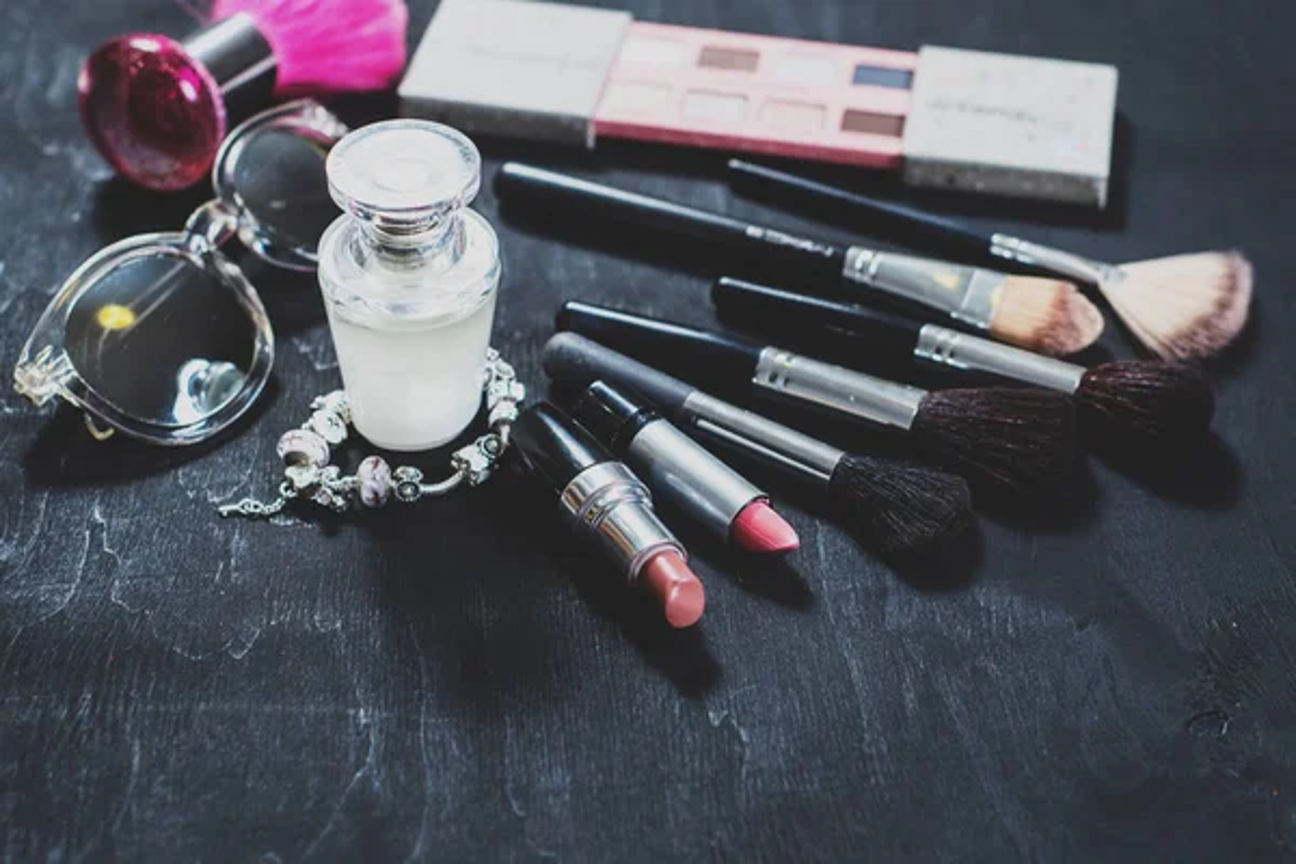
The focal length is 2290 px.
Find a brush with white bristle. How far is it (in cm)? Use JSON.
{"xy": [845, 266], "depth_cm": 62.9}
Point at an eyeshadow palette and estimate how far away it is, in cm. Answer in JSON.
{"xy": [759, 96], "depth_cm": 67.9}
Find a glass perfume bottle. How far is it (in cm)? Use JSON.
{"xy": [407, 281], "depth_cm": 54.3}
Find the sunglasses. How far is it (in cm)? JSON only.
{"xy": [191, 294], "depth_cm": 60.3}
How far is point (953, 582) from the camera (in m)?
0.561
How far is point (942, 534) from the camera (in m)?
0.557
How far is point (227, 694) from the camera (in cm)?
53.1
